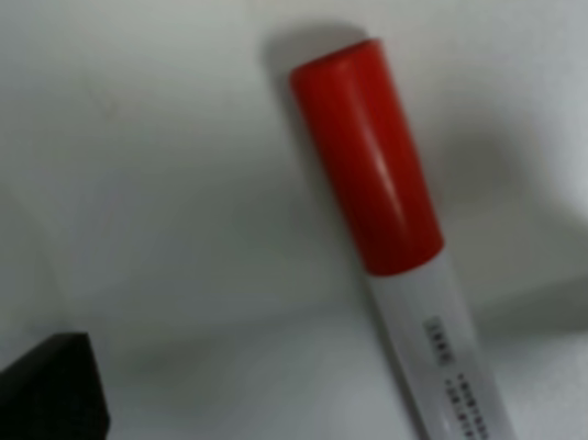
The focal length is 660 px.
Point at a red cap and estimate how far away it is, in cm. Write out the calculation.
Pixel: (345, 93)
Endpoints: (333, 53), (403, 272)
Span in the image = √((403 - 333)² + (272 - 53)²) = 230 px
Actual span ≈ 3.9 cm
Distance = focal length · actual span / span in the image = 660 · 3.9 / 230 = 11.2 cm
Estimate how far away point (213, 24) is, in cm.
11.5
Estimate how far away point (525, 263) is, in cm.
12.9
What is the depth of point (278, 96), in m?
0.119
